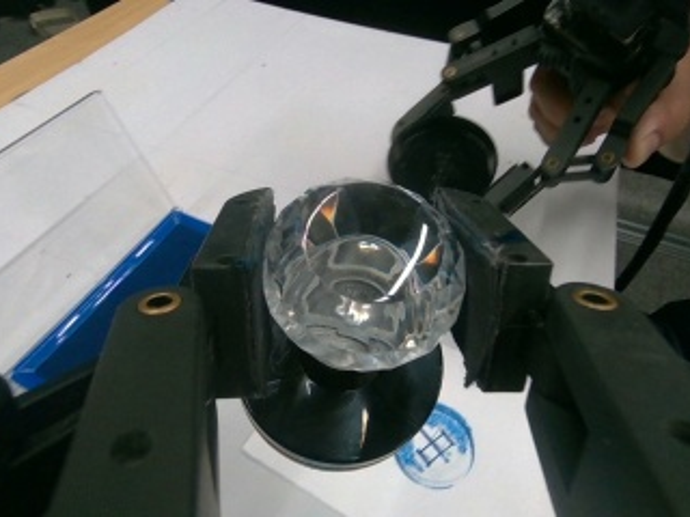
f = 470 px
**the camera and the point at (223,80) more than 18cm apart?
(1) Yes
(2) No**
1

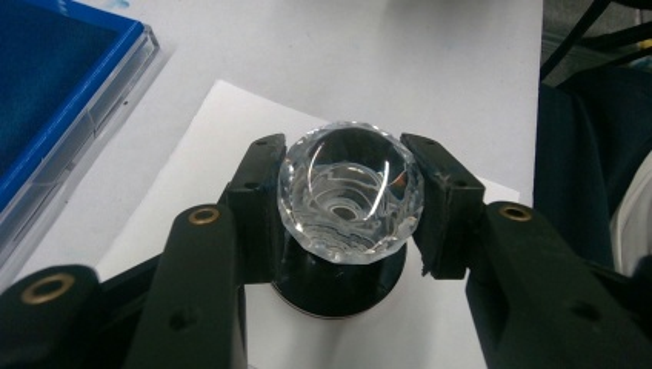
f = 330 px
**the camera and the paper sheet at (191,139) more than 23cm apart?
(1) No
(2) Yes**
1

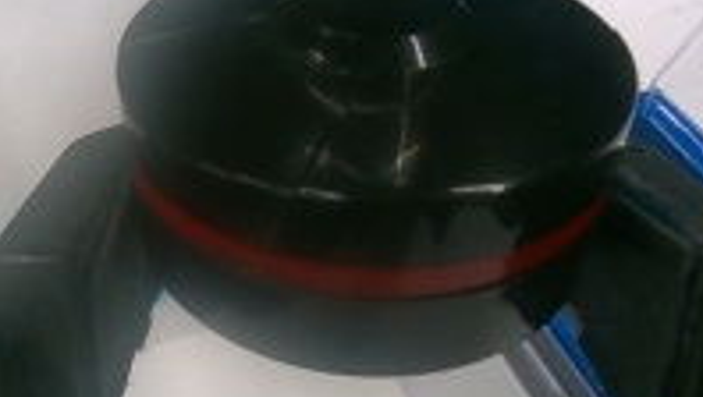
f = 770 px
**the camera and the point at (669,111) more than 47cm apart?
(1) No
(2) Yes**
1

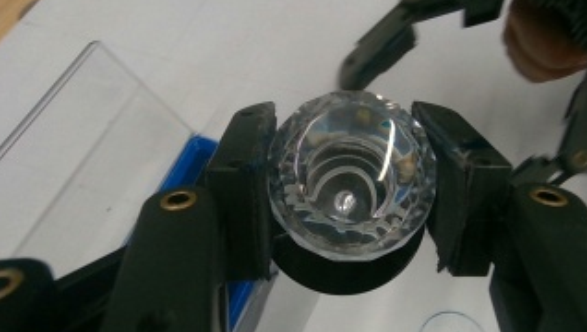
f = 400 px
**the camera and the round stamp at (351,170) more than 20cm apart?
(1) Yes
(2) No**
2

